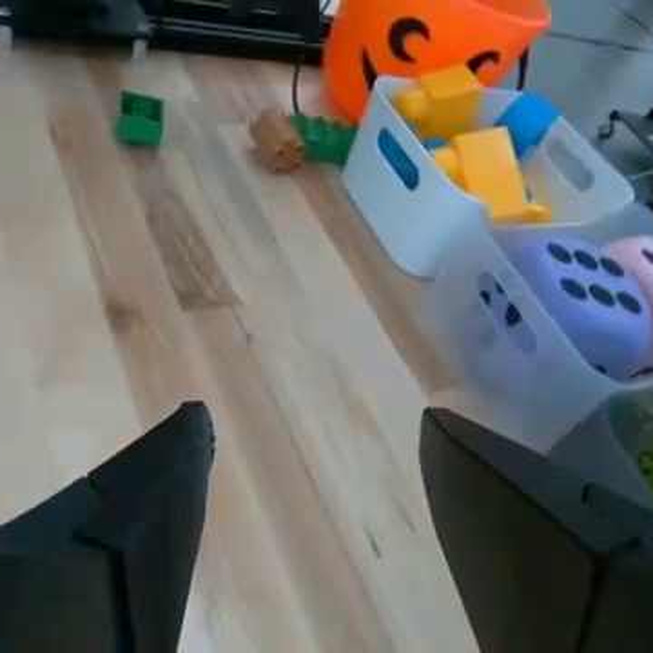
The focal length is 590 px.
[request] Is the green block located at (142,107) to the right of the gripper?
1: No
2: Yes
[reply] 1
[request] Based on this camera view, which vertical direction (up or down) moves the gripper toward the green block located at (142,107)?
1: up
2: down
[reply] 1
